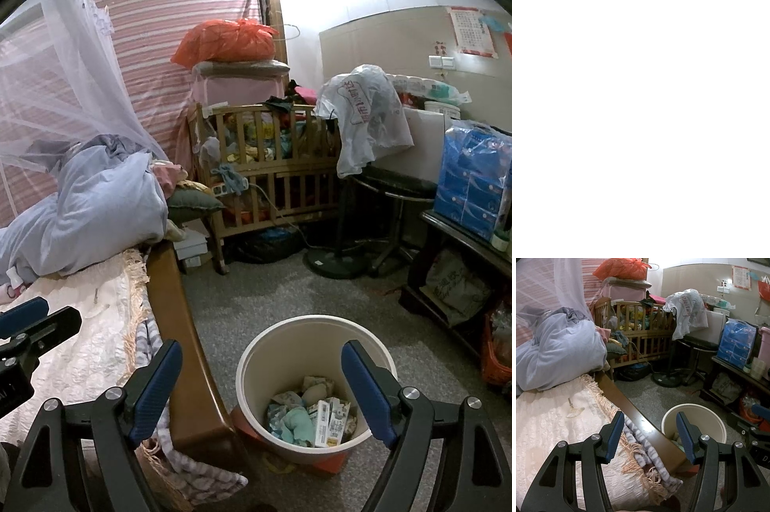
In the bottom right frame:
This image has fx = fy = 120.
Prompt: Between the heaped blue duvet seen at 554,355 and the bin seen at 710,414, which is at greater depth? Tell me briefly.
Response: The bin is further.

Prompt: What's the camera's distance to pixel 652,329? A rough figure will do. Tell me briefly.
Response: I'd say 113 cm.

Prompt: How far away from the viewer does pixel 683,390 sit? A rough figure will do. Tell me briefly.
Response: About 120 cm.

